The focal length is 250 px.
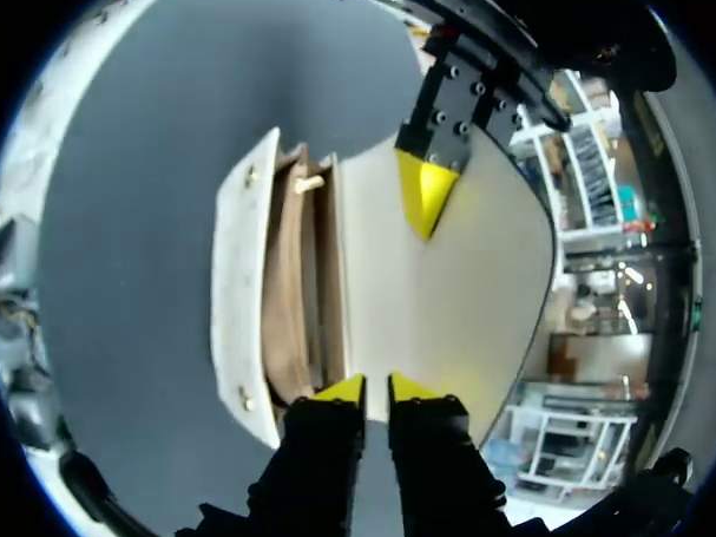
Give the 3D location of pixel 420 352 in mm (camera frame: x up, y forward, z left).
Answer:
(-42, 117, -31)

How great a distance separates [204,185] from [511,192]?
0.269m

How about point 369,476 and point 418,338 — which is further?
point 369,476

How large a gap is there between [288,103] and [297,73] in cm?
7.2

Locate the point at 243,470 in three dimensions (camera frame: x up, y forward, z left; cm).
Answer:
(-23.2, 19.9, 14.1)

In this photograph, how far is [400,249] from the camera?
13.4 centimetres

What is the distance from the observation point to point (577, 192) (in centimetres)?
175.3

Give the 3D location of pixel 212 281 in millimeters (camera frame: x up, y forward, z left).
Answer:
(-11, 221, 146)

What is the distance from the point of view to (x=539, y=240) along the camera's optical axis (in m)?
0.065

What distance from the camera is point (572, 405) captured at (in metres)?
1.727

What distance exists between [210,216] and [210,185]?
3.4cm

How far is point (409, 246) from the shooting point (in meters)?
0.128

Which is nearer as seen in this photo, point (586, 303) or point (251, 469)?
point (251, 469)

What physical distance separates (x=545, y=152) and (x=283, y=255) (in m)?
2.918

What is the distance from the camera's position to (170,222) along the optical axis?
0.647 feet

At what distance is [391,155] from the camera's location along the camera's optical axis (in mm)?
138

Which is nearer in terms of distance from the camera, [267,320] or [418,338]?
[418,338]

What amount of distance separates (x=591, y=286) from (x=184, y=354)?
474.8 cm

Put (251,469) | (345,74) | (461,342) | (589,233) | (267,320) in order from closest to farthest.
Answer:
(461,342), (267,320), (251,469), (345,74), (589,233)

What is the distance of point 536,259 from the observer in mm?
67

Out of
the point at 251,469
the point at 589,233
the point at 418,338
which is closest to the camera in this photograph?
the point at 418,338

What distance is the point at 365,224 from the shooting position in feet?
0.516

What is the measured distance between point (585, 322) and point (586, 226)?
2356 millimetres
